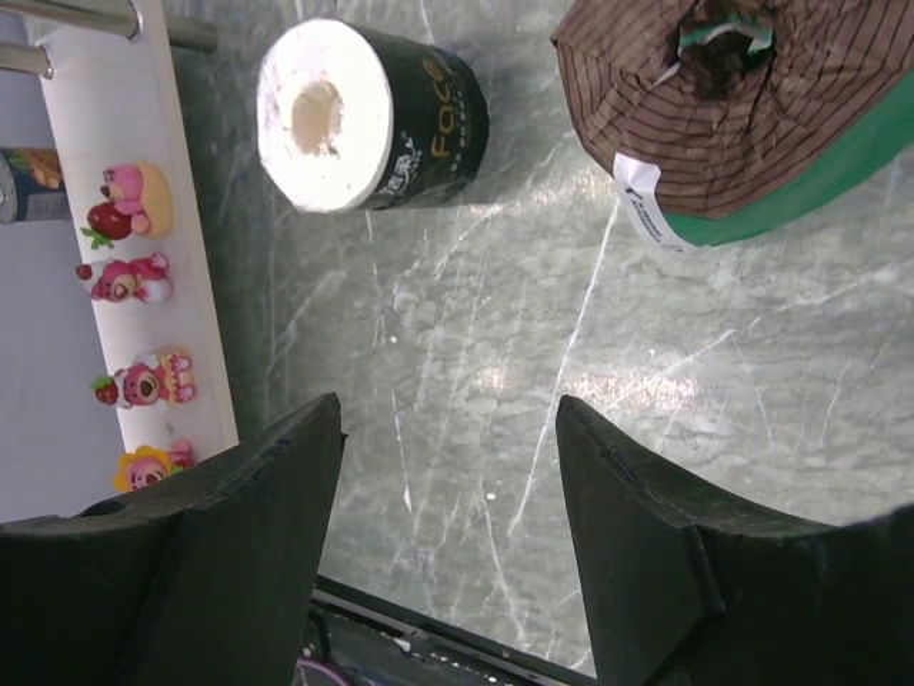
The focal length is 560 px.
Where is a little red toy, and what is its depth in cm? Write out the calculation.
Location: (112, 279)
Edge pixels: (121, 260), (126, 299)
Span in the image = √((126 − 121)² + (299 − 260)²) = 39 px
True span ≈ 3.2 cm
Depth = focal length × true span / span in the image = 560 × 3.2 / 39 = 45.9 cm
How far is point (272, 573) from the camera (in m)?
0.097
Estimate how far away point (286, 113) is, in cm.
30.4
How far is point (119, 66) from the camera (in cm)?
45.6
